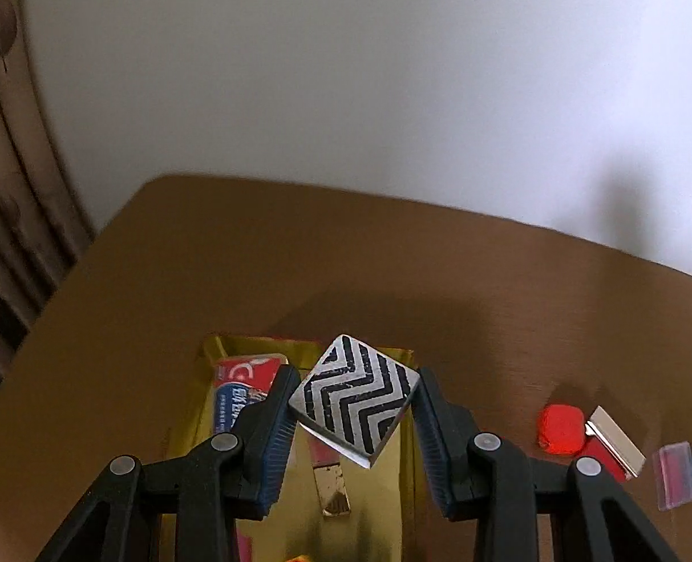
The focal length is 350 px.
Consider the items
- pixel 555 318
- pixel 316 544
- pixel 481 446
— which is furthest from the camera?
pixel 555 318

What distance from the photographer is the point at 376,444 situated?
0.10 meters

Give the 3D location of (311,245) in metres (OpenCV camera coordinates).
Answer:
(-0.045, -0.046, 0.451)

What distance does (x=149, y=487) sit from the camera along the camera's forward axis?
0.209ft

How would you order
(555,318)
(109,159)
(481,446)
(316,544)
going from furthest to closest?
(109,159) → (555,318) → (316,544) → (481,446)

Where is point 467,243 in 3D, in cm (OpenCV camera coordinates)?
(16.6, -5.1, 46.0)

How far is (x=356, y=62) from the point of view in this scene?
38.8cm

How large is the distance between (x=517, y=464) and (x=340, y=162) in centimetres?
49.4

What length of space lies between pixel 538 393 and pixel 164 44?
26.59 inches

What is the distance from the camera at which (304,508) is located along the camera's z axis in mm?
233

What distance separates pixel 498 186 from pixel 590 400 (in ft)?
1.03

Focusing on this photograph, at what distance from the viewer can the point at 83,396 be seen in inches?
11.42

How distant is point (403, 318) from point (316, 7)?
0.40 meters

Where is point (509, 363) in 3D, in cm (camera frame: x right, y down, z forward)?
(17.3, 8.9, 33.9)

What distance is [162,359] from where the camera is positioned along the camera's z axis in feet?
1.08

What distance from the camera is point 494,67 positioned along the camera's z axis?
0.34 meters

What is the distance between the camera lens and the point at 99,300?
380 millimetres

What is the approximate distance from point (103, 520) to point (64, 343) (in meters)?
0.41

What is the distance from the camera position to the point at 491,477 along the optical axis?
66 millimetres

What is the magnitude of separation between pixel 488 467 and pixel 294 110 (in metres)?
0.49

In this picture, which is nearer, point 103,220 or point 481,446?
point 481,446

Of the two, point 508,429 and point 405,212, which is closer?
point 508,429

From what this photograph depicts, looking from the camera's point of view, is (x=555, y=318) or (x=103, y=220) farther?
(x=103, y=220)
